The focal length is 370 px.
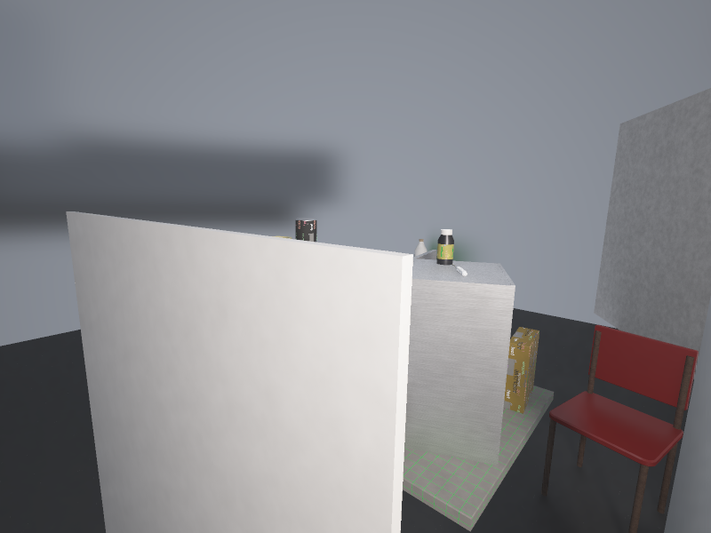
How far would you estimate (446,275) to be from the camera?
834 mm

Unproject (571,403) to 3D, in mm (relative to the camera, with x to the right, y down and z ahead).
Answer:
(1133, 722, 1923)

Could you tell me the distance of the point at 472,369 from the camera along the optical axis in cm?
79.6

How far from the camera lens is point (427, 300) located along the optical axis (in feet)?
2.615

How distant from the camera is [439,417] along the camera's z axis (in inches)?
32.88

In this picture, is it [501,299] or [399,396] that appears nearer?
[399,396]

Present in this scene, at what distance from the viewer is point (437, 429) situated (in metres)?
0.841

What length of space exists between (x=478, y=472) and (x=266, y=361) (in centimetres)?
56.1

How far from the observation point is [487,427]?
809 mm

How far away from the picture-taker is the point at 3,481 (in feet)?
6.335

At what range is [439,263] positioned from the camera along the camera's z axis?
982mm

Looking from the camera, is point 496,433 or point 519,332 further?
point 519,332

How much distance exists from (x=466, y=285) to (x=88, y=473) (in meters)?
2.363

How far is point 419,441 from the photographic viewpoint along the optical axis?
0.859 metres

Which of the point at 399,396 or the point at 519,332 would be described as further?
the point at 519,332

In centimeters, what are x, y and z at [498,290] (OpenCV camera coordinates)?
(29.4, 5.0, 75.4)

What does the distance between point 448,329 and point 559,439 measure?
2.151m

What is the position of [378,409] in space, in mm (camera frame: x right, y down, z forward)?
(26, 163, 415)

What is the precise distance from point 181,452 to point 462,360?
0.659 m

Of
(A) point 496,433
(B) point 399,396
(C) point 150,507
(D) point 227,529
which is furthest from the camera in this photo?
(C) point 150,507

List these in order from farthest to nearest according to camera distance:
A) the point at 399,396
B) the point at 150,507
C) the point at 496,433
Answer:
1. the point at 150,507
2. the point at 496,433
3. the point at 399,396

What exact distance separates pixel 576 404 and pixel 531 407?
3.700 ft

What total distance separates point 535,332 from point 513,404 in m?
0.222
